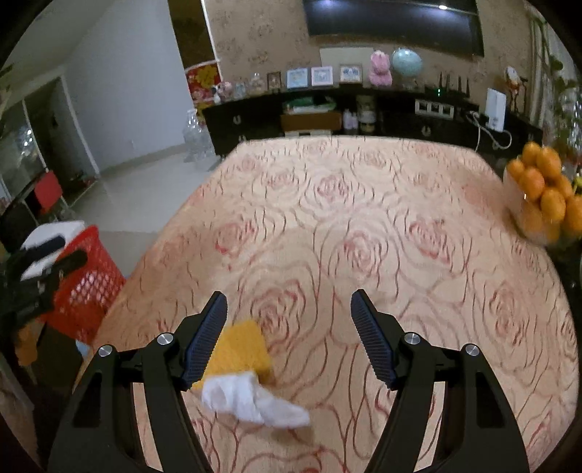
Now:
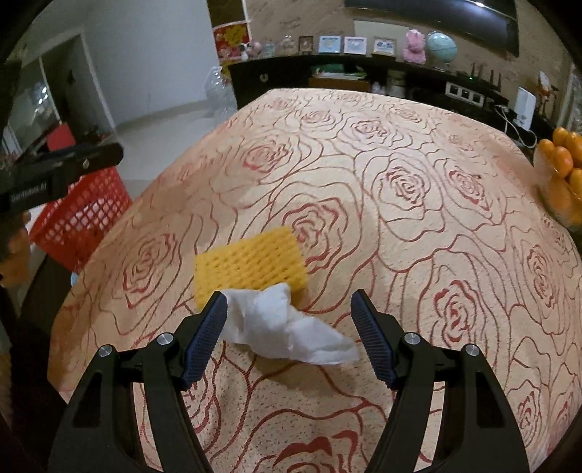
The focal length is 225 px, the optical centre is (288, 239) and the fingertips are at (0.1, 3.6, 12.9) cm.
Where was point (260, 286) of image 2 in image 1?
[234, 372]
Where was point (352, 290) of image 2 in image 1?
[309, 367]
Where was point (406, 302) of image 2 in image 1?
[354, 373]
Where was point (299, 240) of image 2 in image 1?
[264, 327]
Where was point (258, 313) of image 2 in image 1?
[232, 395]
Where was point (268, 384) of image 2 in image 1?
[249, 438]
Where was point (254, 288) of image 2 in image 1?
[229, 373]
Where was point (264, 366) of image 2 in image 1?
[245, 426]
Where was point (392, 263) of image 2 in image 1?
[343, 340]
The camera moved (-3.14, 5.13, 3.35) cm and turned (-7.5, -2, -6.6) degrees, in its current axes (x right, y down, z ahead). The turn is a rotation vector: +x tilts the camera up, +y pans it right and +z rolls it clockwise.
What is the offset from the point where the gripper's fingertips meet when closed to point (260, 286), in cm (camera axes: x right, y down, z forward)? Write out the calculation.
Match in image 1: (234, 372)
Lens distortion: too large to triangulate
Depth by eye ≈ 13.3 cm
Right of the camera = (x - centre x) · depth / focal length = (260 - 288) · 13.3 / 225 = -1.7 cm
Down from the camera = (y - centre y) · depth / focal length = (286 - 239) · 13.3 / 225 = 2.8 cm
From the fingertips = (right, down, depth) - fingertips = (-1.7, 2.8, 13.3) - (0.1, 3.6, 12.9) = (-1.8, -0.8, 0.4) cm
Would closing now pinch that exact spot? maybe
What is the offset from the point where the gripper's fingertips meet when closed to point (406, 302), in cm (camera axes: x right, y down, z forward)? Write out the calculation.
Match in image 1: (354, 373)
Lens distortion: too large to triangulate
Depth by eye ≈ 13.2 cm
Right of the camera ≈ 7.9 cm
Down from the camera ≈ 4.2 cm
From the fingertips = (right, down, depth) - fingertips = (7.9, 4.2, 13.2) - (0.1, 3.6, 12.9) = (7.8, 0.6, 0.3) cm
Would closing now pinch that exact spot? no
